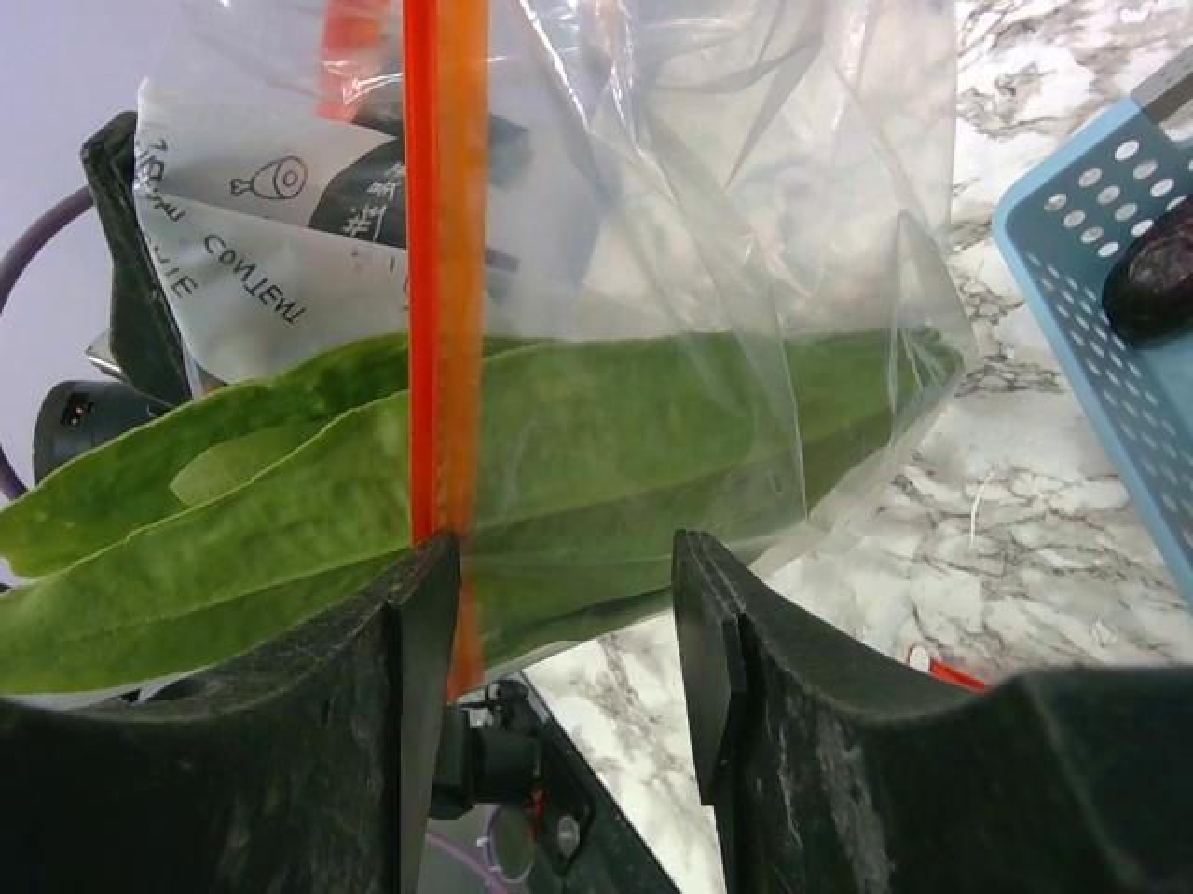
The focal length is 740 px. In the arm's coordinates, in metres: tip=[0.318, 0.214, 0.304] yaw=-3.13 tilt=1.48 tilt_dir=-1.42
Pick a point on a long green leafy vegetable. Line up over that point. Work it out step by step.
Long green leafy vegetable: pixel (619, 446)
Going straight down, the gripper lands at: (1160, 697)
Error right in the image ≈ 0.005 m (as if seen from straight overhead; perspective puts the point's pixel left of the landing spot)
Error up in the image ≈ 0.023 m
Image right, in the arm's axes = (cos(yaw), sin(yaw)) = (cos(-3.13), sin(-3.13)) = (-1.000, -0.012)
Image up, in the arm's axes = (-sin(yaw), cos(yaw)) = (0.012, -1.000)
Move = error right × image right + error up × image up = 0.005 × (-1.000, -0.012) + 0.023 × (0.012, -1.000) = (-0.005, -0.023) m
New position = tip + move = (0.318, 0.214) + (-0.005, -0.023) = (0.313, 0.191) m
Distance to move = √((-0.005)² + (-0.023)²) = 0.024 m
Already lined up (within 0.02 m)? 0.024 ≥ 0.02, so no
